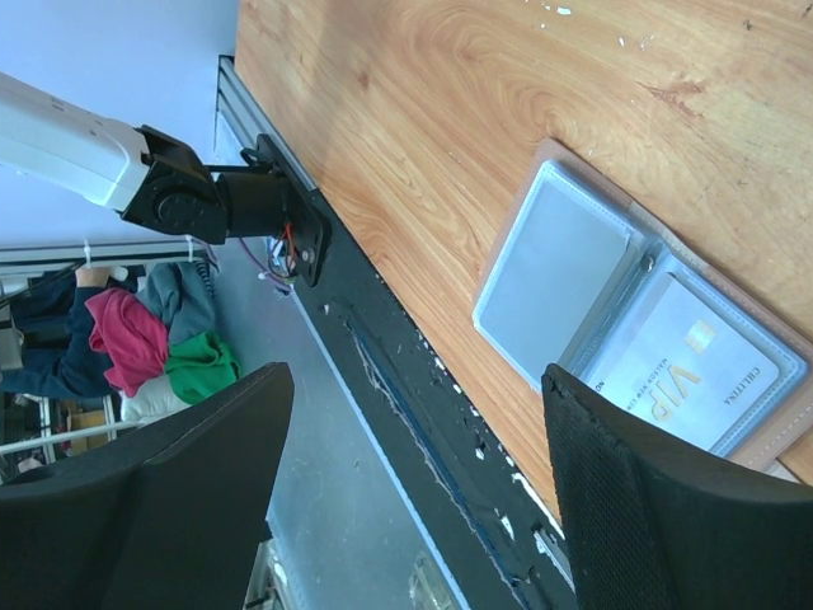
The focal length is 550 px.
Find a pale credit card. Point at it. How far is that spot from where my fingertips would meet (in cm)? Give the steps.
Where the fingertips would meet: at (411, 374), depth ≈ 14.9 cm
Pale credit card: at (678, 369), depth ≈ 20.4 cm
Ahead = object depth − fingertip depth = 20.4 − 14.9 = 5.5 cm
Right of the fingertips ≈ 9.8 cm
Down from the fingertips ≈ 0.6 cm
Distance = √(ahead² + right² + down²) = √(5.5² + 9.8² + 0.6²) = 11.3 cm
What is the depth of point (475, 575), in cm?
34.9
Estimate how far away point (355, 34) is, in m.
0.413
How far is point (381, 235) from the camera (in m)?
0.411
